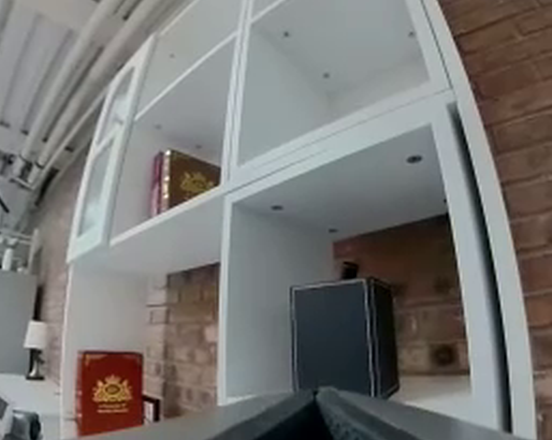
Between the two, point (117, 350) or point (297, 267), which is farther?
point (117, 350)

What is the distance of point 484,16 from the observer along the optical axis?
1.780 feet

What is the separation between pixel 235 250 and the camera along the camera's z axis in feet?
1.296

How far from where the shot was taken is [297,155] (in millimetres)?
347

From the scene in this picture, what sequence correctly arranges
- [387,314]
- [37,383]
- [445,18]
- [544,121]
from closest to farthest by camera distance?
[387,314]
[544,121]
[445,18]
[37,383]

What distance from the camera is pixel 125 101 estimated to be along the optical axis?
82.2 centimetres

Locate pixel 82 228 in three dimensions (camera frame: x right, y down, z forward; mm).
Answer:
(-522, 20, 824)

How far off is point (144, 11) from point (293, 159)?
60.71 inches

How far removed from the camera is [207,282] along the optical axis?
0.913 metres

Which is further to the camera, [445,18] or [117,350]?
[117,350]

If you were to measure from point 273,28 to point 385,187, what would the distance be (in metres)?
0.367

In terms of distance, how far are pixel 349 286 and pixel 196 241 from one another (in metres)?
0.398

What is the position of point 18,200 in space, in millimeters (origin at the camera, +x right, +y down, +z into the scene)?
(-3027, -244, 3358)

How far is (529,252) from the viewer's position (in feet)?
1.324

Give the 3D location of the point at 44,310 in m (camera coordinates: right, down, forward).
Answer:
(-1.859, 0.694, 2.292)

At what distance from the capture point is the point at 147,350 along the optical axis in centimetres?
105.8

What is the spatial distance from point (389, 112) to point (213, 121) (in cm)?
58.1

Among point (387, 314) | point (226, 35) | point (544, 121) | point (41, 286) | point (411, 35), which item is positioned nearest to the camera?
point (387, 314)

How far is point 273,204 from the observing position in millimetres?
414

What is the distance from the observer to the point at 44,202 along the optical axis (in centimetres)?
330.2

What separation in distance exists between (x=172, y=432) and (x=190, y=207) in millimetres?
422

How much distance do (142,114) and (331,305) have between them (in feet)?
2.231

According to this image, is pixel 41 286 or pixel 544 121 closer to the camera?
pixel 544 121
